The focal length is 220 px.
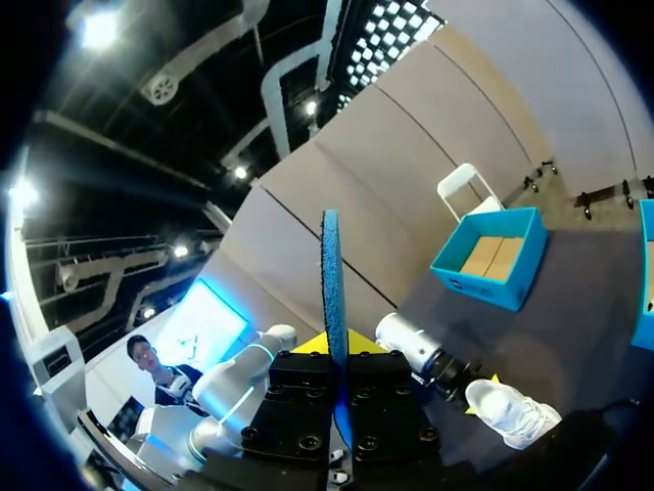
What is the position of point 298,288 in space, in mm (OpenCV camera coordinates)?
(-385, 339, 1901)

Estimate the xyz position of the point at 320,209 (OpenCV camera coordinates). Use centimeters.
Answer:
(-17.1, -34.0, 171.1)

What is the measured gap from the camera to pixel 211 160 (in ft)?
15.317

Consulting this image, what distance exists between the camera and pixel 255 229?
1.710 metres

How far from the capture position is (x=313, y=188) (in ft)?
5.629

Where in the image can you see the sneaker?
(512, 410)

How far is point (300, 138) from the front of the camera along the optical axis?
5.543 meters

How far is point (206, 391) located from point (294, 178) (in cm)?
163.1

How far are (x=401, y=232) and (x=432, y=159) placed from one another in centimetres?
78.3

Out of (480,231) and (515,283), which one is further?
(480,231)

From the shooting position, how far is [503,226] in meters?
0.652

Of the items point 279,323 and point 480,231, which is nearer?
point 480,231

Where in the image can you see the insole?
(333, 307)

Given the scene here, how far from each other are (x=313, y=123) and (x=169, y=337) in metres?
5.799

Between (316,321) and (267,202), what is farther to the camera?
(316,321)

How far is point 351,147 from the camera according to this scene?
1.801 metres

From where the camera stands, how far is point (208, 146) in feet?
13.942

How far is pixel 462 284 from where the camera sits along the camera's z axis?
2.153 feet

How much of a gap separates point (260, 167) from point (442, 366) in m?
6.510
